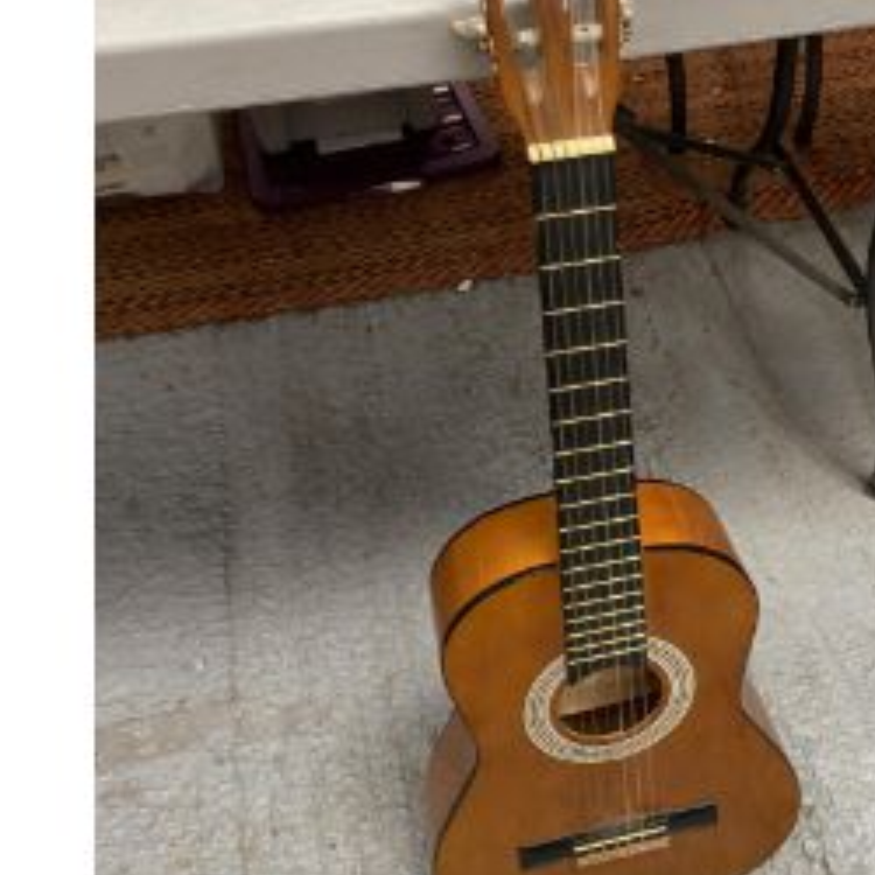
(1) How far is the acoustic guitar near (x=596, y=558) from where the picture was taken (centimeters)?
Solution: 162.1 cm
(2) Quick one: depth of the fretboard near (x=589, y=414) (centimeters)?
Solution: 161.3 cm
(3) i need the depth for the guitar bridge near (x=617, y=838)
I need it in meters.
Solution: 1.744 m
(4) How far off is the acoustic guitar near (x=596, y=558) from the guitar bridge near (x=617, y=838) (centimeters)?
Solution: 25.8 cm
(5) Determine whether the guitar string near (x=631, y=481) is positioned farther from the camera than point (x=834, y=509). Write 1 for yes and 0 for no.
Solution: 0
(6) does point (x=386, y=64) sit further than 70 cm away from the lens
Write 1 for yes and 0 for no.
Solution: 1
